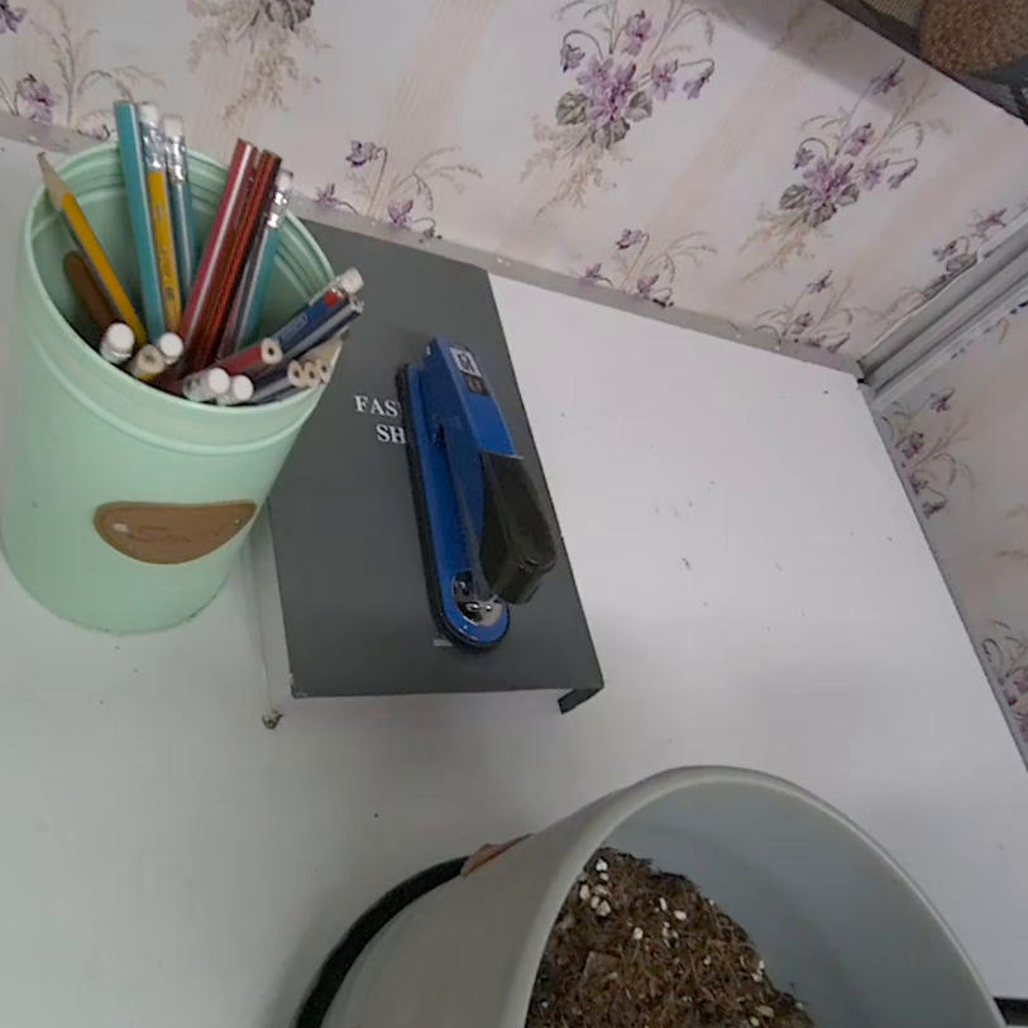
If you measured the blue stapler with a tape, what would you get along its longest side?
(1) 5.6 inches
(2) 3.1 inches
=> 1
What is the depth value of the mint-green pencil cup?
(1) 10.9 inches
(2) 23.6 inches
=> 1
